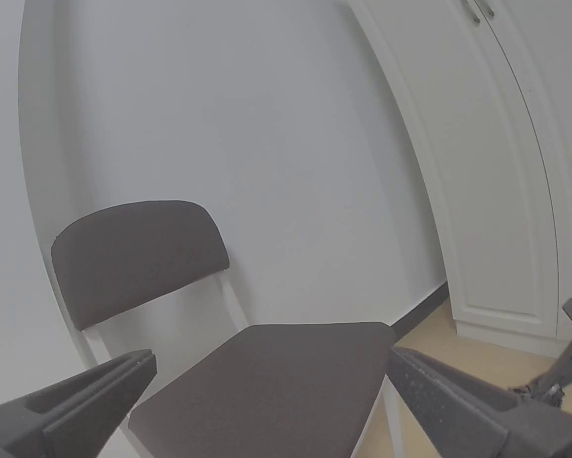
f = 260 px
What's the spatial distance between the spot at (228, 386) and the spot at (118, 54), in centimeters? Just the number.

98.3

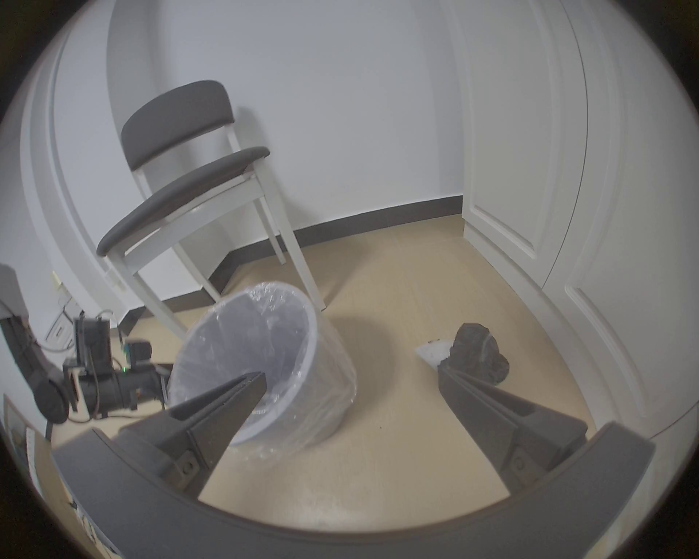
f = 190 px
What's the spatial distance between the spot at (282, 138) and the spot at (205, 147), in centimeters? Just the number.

33.8

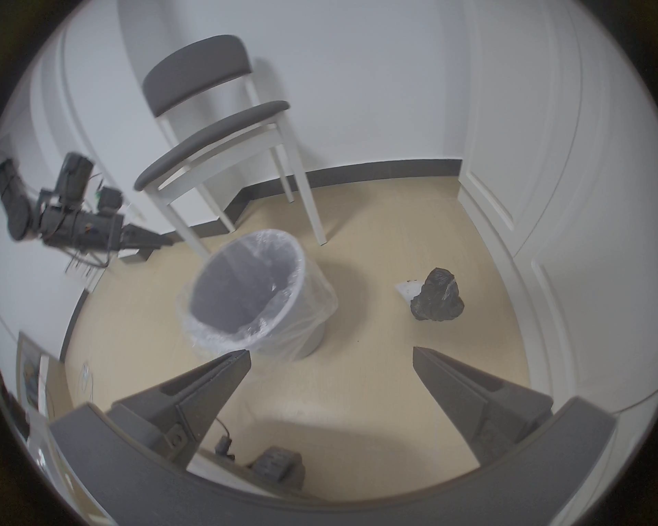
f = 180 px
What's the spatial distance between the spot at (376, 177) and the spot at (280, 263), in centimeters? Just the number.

70.4

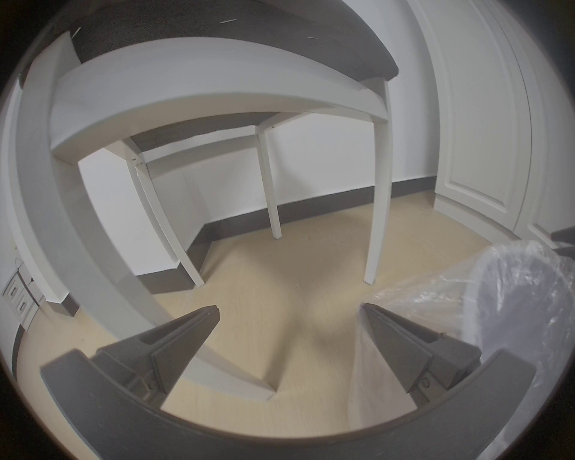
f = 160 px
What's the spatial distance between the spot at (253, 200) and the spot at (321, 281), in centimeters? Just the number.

42.3

